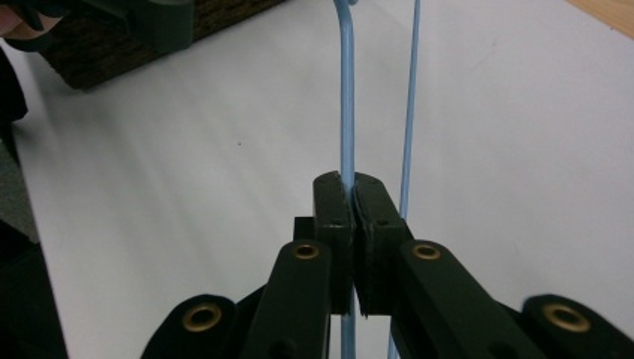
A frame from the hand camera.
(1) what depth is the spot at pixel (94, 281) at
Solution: 21.6 cm
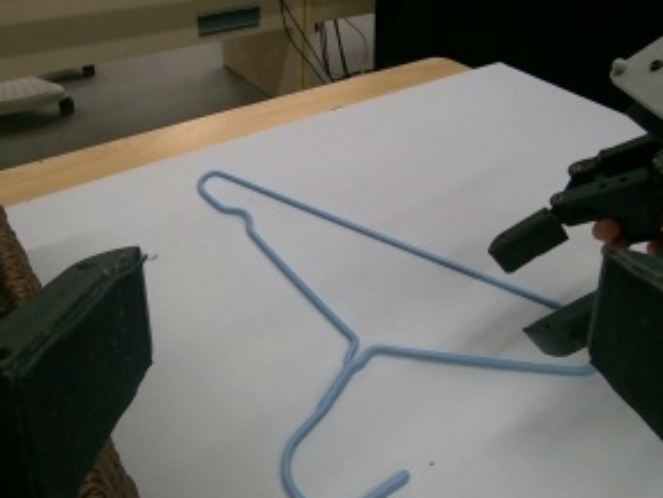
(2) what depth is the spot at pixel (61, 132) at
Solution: 158.8 cm
